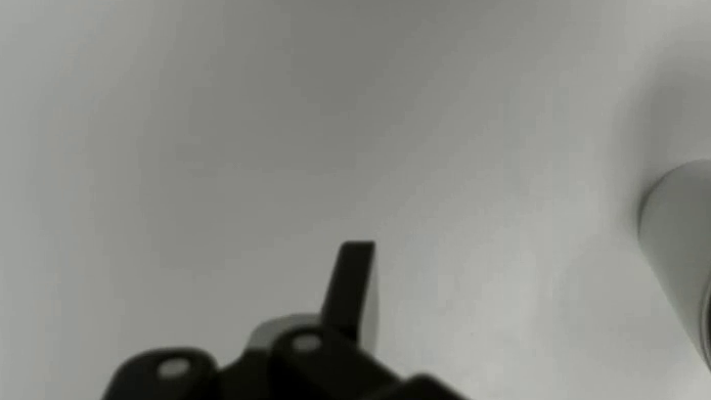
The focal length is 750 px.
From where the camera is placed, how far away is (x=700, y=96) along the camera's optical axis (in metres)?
0.342

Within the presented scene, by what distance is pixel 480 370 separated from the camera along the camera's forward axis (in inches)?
15.38

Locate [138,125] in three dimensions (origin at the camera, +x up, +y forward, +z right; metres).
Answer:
(0.037, 0.388, -0.107)

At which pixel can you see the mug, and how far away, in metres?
(689, 228), 0.276 metres

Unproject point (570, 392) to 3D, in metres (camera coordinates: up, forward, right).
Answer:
(-0.101, 0.386, 0.113)

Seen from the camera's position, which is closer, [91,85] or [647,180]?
[647,180]

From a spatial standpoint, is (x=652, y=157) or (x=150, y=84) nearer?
(x=652, y=157)

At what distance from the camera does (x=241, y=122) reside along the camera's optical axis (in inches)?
14.93

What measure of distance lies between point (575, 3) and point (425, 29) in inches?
2.84

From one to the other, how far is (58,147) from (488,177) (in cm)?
21.6

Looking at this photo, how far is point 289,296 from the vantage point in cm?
39.6

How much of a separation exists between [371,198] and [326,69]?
0.068 m

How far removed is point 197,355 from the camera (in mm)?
117

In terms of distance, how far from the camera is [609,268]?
1.207ft

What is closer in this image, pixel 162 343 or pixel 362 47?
pixel 362 47

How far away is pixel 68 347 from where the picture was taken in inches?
16.59

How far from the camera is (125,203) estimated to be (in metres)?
0.398

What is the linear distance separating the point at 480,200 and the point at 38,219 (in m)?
0.227
